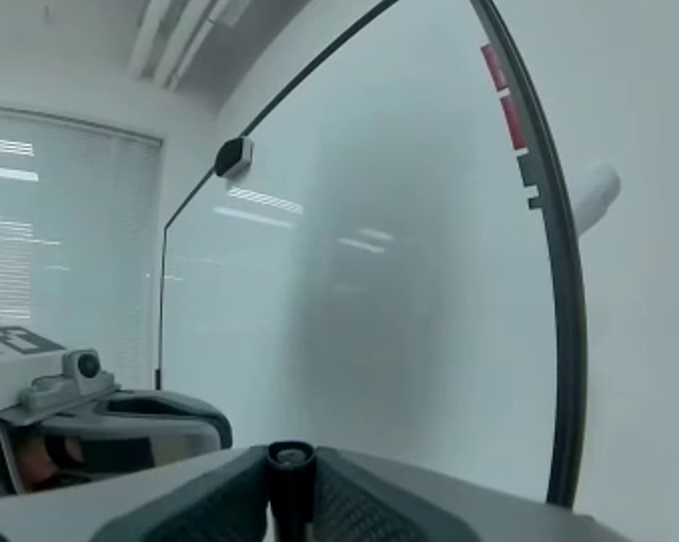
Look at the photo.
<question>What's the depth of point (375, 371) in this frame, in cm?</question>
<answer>30.5</answer>
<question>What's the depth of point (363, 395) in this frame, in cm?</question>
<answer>31.1</answer>
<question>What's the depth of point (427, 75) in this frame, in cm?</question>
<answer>30.2</answer>
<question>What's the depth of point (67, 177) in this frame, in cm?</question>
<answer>110.3</answer>
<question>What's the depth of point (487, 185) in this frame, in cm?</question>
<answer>24.9</answer>
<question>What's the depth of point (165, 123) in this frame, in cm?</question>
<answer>148.8</answer>
